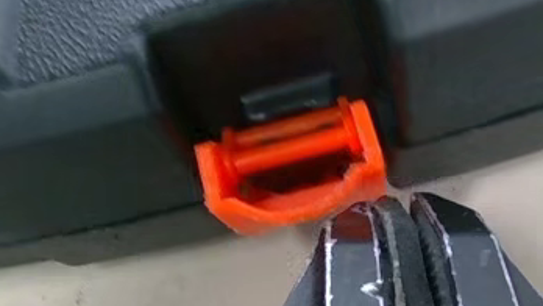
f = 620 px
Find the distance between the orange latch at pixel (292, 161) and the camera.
~3.3 inches.

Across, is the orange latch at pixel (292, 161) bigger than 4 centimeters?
Nope.

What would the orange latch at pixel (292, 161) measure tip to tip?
~0.9 inches.

